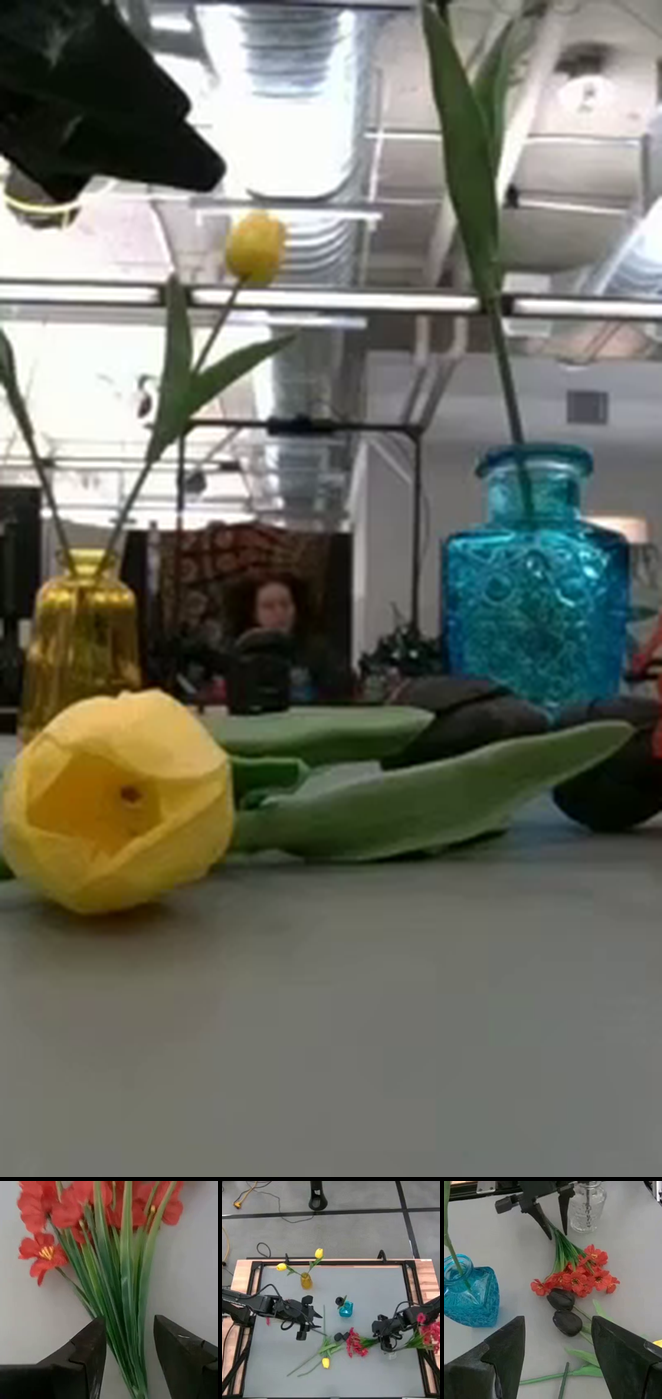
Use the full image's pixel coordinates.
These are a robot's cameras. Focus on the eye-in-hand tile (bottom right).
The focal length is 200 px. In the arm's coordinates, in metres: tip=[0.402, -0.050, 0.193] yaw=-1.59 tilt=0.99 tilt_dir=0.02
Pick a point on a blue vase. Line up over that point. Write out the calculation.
Blue vase: pixel (467, 1294)
Spot straight below the gripper: (558, 1391)
Offset right in the image ≈ -0.106 m
Offset up in the image ≈ 0.093 m
Image right, in the arm's axes = (cos(yaw), sin(yaw)) = (cos(-1.59), sin(-1.59)) = (-0.019, -1.000)
Image up, in the arm's axes = (-sin(yaw), cos(yaw)) = (1.000, -0.019)
Move = offset right × image right + offset up × image up = -0.106 × (-0.019, -1.000) + 0.093 × (1.000, -0.019) = (0.095, 0.104) m
Goal = tip + move = (0.402, -0.050) + (0.095, 0.104) = (0.497, 0.054) m
Length of the move = √(0.095² + 0.104²) = 0.141 m
Lined up before the move (within 0.02 m)? 0.141 ≥ 0.02, so no
